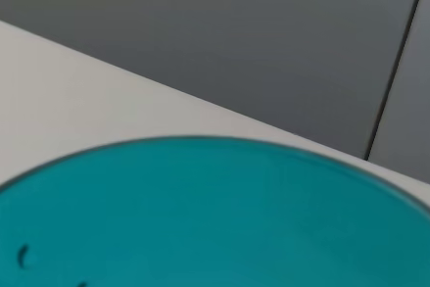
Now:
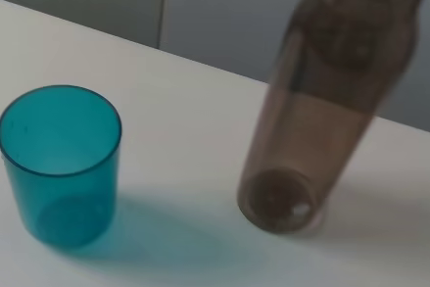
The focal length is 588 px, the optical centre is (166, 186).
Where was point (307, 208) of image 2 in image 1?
out of view
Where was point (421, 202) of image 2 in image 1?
out of view
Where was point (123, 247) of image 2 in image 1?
out of view
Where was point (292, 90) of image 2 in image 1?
out of view
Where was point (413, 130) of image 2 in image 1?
out of view
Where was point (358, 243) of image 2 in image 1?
out of view
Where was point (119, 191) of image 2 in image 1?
out of view
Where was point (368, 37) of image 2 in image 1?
out of view
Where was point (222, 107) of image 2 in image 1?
out of view
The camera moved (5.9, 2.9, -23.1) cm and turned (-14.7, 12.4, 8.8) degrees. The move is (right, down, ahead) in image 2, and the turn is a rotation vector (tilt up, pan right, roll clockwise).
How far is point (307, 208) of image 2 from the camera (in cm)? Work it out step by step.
Match in image 1: out of view, so can't triangulate
Depth ≈ 41.0 cm
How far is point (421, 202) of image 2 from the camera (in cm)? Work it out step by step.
Match in image 1: out of view, so can't triangulate
Depth ≈ 46.5 cm
